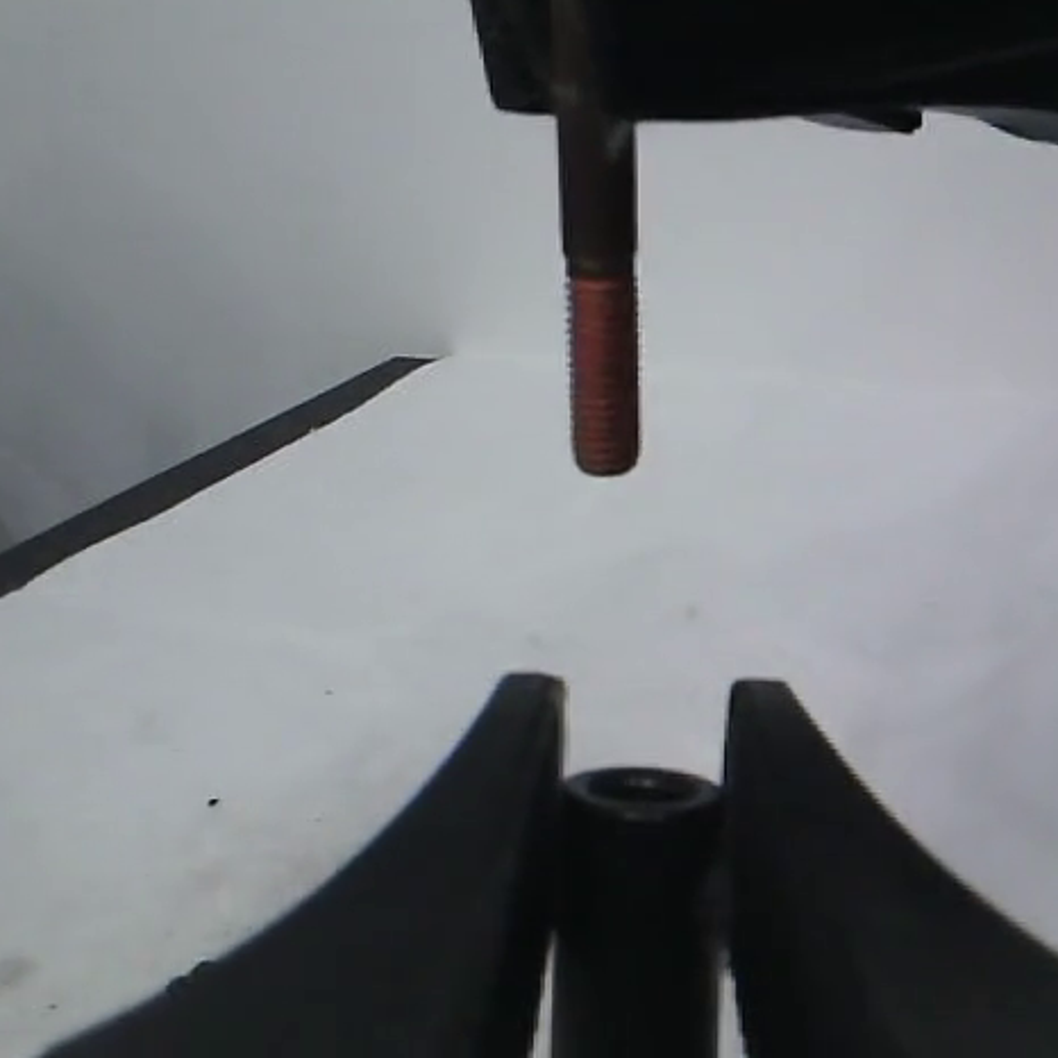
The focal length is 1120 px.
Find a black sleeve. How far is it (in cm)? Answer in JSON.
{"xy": [639, 866], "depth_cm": 10.6}
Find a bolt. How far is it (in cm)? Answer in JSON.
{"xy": [600, 355], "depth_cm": 14.0}
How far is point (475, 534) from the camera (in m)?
0.589
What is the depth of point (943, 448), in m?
0.637
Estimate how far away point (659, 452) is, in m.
0.670
